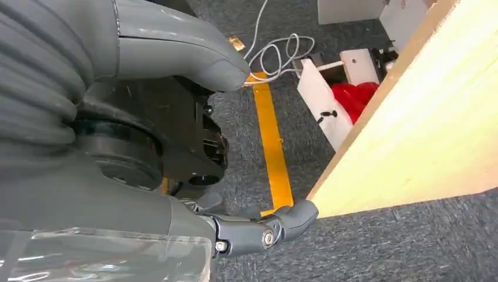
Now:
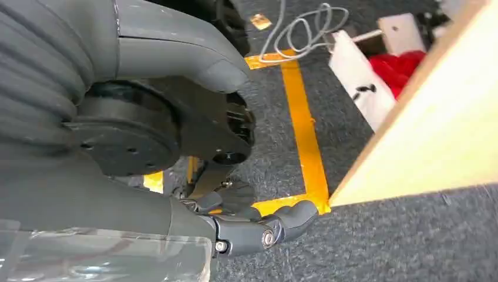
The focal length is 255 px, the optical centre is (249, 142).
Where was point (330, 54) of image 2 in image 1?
[299, 79]
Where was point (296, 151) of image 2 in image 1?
[265, 169]
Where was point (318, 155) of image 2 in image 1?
[285, 173]
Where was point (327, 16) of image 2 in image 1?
[296, 44]
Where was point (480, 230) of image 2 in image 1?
[422, 241]
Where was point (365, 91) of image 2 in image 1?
[328, 116]
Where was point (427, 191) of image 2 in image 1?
[381, 207]
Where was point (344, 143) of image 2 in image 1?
[309, 162]
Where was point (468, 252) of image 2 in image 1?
[413, 262]
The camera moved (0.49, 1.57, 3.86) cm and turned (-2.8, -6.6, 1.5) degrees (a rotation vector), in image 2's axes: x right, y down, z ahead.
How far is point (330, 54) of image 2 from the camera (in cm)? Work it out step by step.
Same point in image 1: (299, 79)
Lens distortion: small
Corrected for the turn = (299, 79) rotated by (2.8, 6.6, -1.5) degrees = (329, 62)
Shift in y = 62 - 54 = 8 px, too small to triangulate
Estimated depth: about 88.6 cm
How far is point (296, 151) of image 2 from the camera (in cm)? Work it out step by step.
Same point in image 1: (265, 169)
Lens distortion: small
Corrected for the turn = (265, 169) rotated by (2.8, 6.6, -1.5) degrees = (295, 156)
Shift in y = 156 - 151 = 5 px, too small to triangulate
Estimated depth: about 73.3 cm
